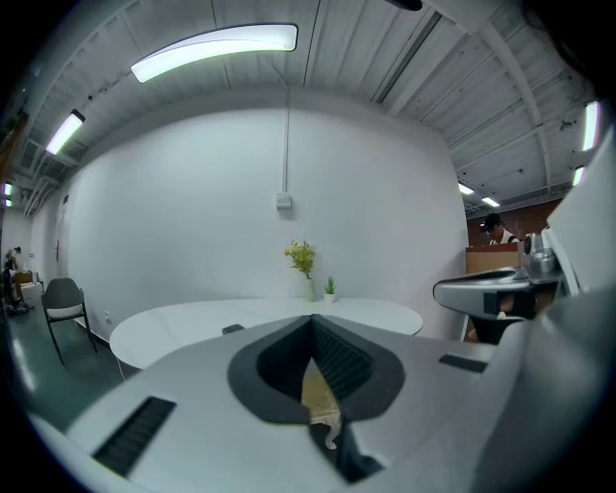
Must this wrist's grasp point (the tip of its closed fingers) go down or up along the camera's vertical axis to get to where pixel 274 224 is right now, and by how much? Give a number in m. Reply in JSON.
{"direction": "up", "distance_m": 0.177}

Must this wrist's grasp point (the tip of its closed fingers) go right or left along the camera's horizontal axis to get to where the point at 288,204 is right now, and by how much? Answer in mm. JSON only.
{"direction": "left", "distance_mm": 119}

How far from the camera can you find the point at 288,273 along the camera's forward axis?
31.52 inches

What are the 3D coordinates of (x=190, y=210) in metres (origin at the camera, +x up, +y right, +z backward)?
(0.219, -0.709, -0.716)

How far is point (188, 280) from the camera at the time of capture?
0.705 m

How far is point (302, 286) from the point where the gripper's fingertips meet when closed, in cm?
72.0

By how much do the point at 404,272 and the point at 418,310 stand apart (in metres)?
0.357

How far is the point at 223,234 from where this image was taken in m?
0.753

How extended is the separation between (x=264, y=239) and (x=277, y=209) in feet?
0.611

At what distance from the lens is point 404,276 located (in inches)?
35.33

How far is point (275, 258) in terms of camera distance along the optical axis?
79.4 centimetres

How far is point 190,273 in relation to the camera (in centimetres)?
70.9

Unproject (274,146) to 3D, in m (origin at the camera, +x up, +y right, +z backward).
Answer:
(0.640, -0.214, -0.808)

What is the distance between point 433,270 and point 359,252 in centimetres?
70.8

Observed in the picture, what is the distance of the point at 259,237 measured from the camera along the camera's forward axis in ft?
2.575

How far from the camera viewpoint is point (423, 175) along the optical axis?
956mm

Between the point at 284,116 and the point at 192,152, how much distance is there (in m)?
0.678

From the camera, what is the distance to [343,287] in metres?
0.840

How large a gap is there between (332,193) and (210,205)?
29.02 inches

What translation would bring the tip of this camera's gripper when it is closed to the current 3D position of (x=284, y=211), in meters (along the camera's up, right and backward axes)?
(0.256, -0.145, -0.699)

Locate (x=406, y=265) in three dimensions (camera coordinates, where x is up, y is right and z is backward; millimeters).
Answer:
(-131, 690, -901)

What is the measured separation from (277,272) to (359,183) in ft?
2.480
